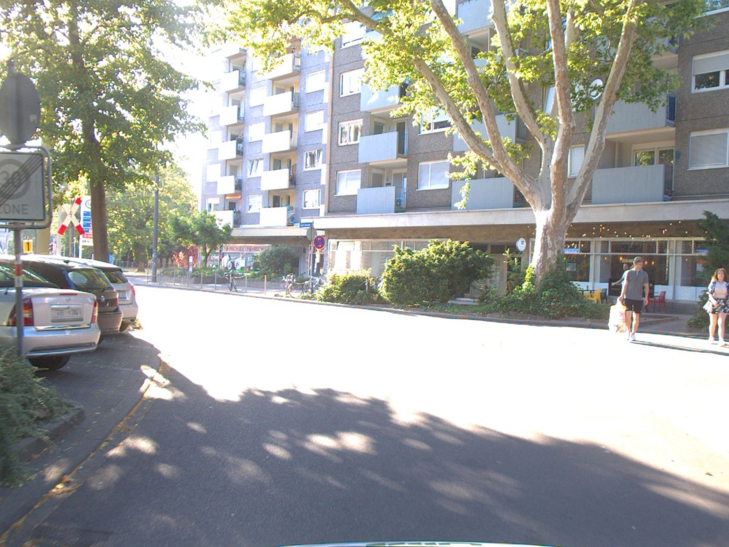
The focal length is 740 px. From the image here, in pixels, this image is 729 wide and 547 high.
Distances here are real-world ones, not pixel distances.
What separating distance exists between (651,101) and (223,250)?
46.1 meters

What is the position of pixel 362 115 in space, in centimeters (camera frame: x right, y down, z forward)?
(-12, -861, 4198)

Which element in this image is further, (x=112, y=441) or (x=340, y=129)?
(x=340, y=129)

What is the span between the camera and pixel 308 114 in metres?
55.2

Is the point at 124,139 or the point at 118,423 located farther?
the point at 124,139

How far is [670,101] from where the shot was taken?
1107 inches

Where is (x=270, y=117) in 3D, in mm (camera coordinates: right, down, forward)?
(-7435, -11765, 58532)

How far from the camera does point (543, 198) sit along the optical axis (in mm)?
23644

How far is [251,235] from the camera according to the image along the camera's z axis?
5769 cm

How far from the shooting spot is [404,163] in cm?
4032

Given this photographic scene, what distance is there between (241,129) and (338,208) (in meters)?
23.5

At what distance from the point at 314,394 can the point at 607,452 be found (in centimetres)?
372

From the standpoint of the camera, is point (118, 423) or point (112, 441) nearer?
point (112, 441)

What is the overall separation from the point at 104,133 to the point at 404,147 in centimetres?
2521

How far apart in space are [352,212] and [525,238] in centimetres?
1231

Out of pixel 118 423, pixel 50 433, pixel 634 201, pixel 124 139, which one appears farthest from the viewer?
pixel 634 201

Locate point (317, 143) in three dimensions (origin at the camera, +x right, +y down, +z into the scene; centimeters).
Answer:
(-342, -910, 5404)

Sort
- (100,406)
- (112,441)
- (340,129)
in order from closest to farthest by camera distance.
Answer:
(112,441) < (100,406) < (340,129)

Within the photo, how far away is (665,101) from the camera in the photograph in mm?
27756

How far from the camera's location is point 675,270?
28.1 meters

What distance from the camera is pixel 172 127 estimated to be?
17.3 metres

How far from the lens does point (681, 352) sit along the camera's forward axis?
47.0 feet

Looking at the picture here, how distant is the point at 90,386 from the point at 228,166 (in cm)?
5636
